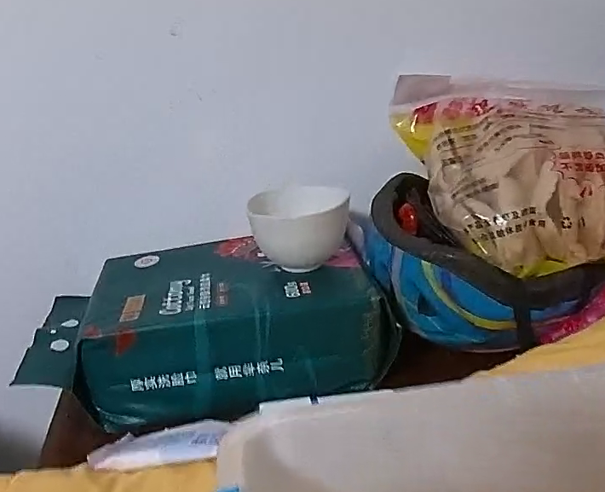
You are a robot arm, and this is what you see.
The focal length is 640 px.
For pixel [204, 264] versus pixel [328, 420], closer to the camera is pixel [328, 420].
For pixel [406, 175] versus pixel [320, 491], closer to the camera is pixel [320, 491].
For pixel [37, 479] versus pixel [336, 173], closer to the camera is pixel [37, 479].
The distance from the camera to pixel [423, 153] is 687 mm.
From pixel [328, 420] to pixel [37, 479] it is 258 mm.
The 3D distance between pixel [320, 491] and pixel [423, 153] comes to 466 mm.
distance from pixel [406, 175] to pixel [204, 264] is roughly 227 mm
